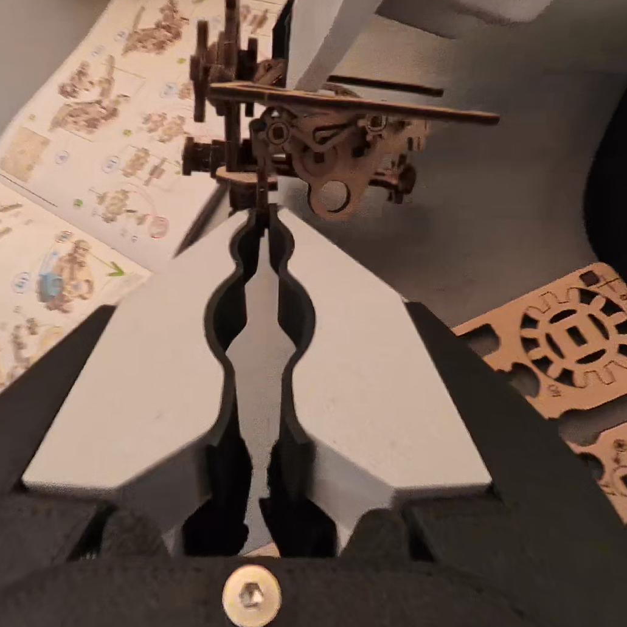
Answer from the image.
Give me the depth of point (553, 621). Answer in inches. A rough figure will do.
2 inches
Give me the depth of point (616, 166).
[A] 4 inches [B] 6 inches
B
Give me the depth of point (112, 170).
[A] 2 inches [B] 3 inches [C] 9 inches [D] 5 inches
C
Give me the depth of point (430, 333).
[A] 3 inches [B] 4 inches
B
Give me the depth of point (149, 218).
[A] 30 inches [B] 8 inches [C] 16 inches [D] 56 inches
B
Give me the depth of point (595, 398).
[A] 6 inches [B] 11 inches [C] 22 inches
A
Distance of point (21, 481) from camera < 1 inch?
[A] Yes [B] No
B
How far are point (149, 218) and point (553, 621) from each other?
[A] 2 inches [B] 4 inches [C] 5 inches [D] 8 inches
D
